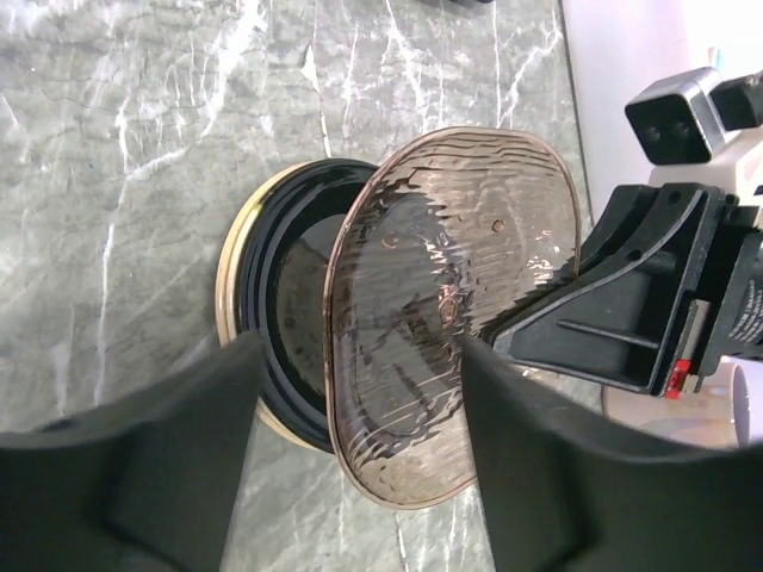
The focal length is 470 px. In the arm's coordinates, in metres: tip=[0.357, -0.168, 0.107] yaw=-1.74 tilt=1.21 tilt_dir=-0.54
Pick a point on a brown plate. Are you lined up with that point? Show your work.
Brown plate: pixel (465, 221)
Spot straight below the gripper: (345, 345)
Gap right in the picture ≈ 0.043 m
Gap up in the picture ≈ 0.049 m
Picture right, in the arm's axes = (cos(yaw), sin(yaw)) = (cos(-1.74), sin(-1.74)) = (-0.168, -0.986)
Picture up, in the arm's axes = (-sin(yaw), cos(yaw)) = (0.986, -0.168)
Move = gap right × picture right + gap up × picture up = 0.043 × (-0.168, -0.986) + 0.049 × (0.986, -0.168) = (0.041, -0.051) m
Target = tip + move = (0.357, -0.168) + (0.041, -0.051) = (0.398, -0.219) m
Length of the move = √(0.041² + (-0.051)²) = 0.065 m
Lined up (within 0.02 m)? 0.065 ≥ 0.02, so no
